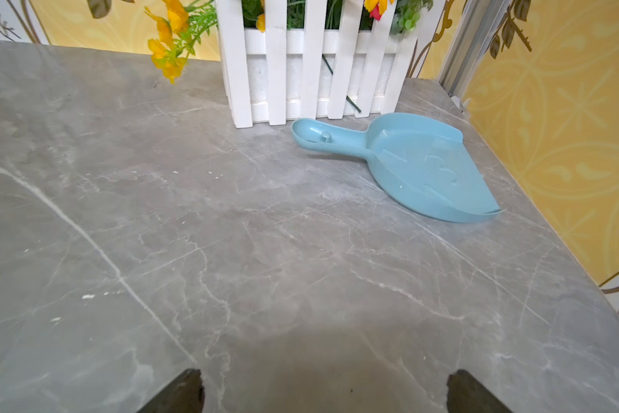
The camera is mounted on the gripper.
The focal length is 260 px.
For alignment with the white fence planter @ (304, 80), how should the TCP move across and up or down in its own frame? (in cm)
The gripper should go 2.0cm to the left and 10.0cm up.

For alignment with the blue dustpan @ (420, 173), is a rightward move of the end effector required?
Yes

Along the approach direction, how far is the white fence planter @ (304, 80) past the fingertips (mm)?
Around 249mm forward.

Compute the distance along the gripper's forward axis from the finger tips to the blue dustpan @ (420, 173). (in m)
Around 0.207m to go.

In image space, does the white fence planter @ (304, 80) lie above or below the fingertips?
In the picture, the white fence planter @ (304, 80) is above the fingertips.

